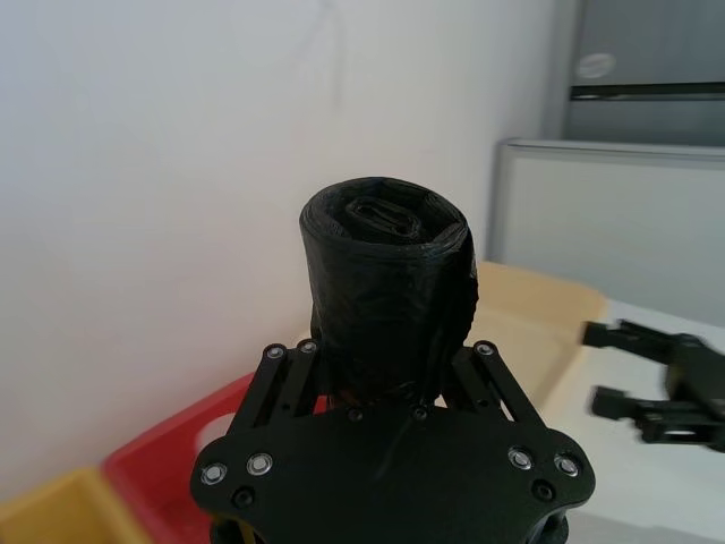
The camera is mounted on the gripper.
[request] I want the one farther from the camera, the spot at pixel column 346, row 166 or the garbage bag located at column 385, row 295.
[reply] the spot at pixel column 346, row 166
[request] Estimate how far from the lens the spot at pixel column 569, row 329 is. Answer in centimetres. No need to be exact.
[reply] 62 centimetres
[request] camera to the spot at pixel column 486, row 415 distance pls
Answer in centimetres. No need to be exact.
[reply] 12 centimetres
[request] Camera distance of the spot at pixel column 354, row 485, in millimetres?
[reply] 95 millimetres
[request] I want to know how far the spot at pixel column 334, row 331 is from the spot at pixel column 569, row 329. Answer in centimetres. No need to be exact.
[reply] 57 centimetres
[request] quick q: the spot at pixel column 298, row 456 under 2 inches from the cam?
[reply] nope
